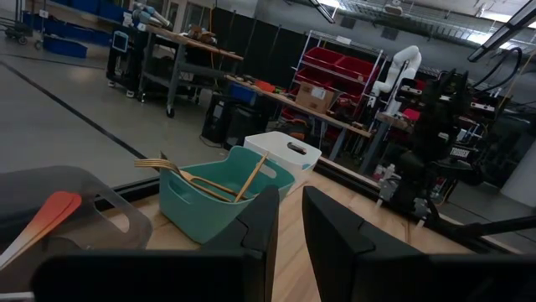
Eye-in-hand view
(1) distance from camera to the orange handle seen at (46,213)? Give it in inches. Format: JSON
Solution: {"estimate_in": 10.0}
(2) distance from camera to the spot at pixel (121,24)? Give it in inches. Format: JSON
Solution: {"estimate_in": 150.7}
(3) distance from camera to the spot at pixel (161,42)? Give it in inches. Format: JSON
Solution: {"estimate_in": 153.4}
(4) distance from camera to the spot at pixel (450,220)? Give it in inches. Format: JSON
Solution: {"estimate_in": 28.3}
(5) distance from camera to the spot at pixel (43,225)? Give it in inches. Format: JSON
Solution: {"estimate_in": 9.7}
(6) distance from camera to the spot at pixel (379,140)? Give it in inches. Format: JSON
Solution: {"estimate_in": 105.2}
